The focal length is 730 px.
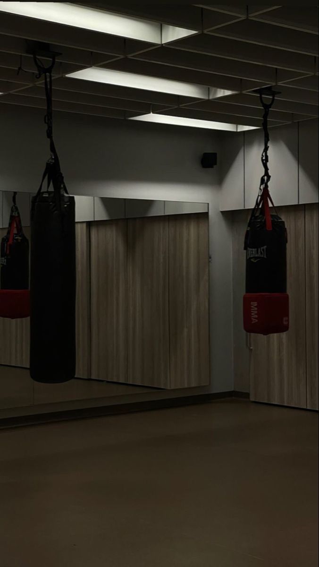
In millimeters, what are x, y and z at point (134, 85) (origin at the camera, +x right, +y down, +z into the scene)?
(-216, -1695, 6285)

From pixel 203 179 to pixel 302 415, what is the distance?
2.96m

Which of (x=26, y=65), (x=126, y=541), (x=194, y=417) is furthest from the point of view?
(x=194, y=417)

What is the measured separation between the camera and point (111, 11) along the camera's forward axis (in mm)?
4531

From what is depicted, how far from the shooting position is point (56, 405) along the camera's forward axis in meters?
7.47

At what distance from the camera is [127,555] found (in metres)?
3.81

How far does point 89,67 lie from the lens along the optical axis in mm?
5742

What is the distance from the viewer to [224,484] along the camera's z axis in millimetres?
5191

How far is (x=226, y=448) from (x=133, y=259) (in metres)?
2.55

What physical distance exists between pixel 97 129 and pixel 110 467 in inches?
146

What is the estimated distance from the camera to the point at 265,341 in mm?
8398

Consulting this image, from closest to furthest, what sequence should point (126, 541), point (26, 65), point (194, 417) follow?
point (126, 541)
point (26, 65)
point (194, 417)

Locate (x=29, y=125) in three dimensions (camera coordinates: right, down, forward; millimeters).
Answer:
(-1300, -1584, 7367)

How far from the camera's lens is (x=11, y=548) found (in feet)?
12.8

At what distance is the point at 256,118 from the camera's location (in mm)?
7738

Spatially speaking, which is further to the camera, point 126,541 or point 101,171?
point 101,171

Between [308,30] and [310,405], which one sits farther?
[310,405]

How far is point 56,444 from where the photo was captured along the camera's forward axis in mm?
6496

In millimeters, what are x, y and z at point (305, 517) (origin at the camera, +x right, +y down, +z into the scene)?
(863, 1380, 4340)

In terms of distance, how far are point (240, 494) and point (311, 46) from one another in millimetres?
3139

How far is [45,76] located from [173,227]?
4.06 meters

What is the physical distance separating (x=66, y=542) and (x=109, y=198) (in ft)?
14.5
